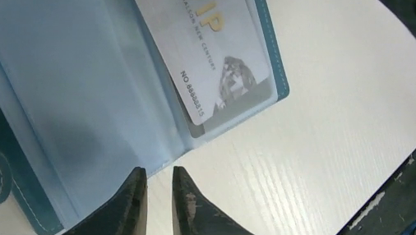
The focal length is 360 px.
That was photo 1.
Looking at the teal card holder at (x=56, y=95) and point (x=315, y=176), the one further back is point (x=315, y=176).
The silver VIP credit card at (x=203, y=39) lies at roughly 17.5cm from the camera.
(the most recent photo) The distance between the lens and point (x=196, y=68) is 17.6cm.
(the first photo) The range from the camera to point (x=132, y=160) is 16.3cm.
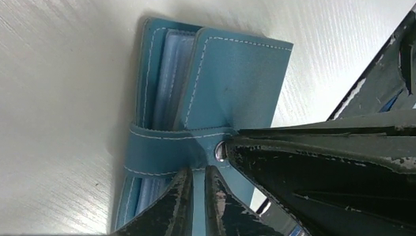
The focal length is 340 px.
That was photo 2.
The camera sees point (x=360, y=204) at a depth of 12.7cm.
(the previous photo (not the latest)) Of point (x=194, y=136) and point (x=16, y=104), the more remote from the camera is point (x=194, y=136).
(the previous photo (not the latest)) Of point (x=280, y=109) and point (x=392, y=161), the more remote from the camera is point (x=392, y=161).
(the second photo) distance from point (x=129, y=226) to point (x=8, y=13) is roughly 7.2cm
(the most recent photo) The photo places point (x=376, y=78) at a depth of 28.4cm.
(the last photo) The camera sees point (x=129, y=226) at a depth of 8.2cm.
